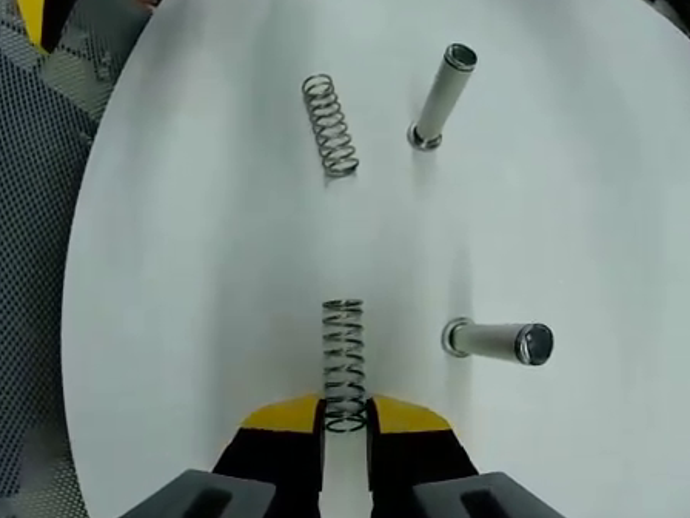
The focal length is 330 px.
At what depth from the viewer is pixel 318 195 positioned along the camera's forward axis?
139 mm

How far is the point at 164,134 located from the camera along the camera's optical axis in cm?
14.6

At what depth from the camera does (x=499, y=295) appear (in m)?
0.132

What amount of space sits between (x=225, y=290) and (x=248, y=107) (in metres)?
0.093

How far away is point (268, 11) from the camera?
0.168 m

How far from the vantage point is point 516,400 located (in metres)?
0.122

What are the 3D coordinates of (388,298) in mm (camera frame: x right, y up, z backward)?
(18, -16, -131)

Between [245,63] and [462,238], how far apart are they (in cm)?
15.0

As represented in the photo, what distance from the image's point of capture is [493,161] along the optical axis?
0.146 metres

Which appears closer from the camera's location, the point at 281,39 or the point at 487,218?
the point at 487,218

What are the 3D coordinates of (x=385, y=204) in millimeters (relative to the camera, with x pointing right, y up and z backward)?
(18, 24, -139)

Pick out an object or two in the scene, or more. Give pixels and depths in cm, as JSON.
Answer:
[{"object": "loose spring", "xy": [330, 125], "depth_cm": 14.5}, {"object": "pin", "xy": [499, 341], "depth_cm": 8.3}]

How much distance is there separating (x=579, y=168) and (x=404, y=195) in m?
0.114

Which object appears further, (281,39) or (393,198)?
(281,39)

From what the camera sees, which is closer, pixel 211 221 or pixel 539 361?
pixel 539 361

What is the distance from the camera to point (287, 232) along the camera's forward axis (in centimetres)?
13.6

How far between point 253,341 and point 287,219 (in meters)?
0.053

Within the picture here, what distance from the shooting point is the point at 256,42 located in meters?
0.160
